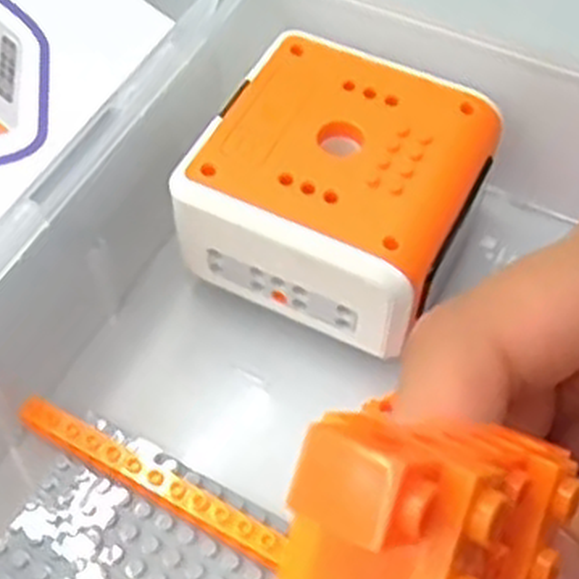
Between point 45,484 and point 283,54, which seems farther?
point 283,54

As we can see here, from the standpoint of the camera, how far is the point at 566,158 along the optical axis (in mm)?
348

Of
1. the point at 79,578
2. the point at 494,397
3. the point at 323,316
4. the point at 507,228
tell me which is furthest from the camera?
the point at 507,228

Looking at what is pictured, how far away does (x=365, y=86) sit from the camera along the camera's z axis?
0.327m

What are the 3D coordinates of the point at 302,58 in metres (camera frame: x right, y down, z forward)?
(0.005, -0.083, 0.335)

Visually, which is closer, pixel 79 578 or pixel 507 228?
pixel 79 578

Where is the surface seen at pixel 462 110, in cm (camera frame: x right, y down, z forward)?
(5.9, -6.1, 32.1)

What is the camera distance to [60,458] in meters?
0.306

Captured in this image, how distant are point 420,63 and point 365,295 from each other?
0.106 m

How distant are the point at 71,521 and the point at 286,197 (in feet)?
0.403

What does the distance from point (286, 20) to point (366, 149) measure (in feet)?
0.269

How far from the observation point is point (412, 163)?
306mm

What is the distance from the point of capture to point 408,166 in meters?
0.304

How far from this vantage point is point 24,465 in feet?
1.005

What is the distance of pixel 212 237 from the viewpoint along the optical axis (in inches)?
12.23

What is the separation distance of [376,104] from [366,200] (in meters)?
0.043

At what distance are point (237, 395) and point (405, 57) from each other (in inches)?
5.53

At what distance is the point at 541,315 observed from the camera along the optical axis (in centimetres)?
14.2

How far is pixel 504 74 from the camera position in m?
0.336

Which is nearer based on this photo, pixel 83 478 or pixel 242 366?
pixel 83 478

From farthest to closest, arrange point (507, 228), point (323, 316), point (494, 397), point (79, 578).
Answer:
point (507, 228) → point (323, 316) → point (79, 578) → point (494, 397)

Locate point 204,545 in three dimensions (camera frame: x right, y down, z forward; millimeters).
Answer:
(-27, 79, 289)

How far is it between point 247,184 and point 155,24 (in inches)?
2.94
